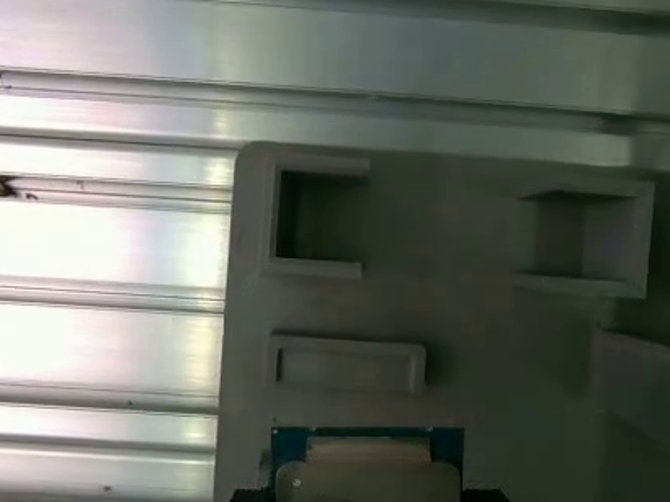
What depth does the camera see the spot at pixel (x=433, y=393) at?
25 cm
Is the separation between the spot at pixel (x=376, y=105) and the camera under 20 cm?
no
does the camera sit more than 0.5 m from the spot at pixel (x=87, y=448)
no
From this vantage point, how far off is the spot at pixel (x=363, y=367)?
23 cm
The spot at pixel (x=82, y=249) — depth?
25 cm
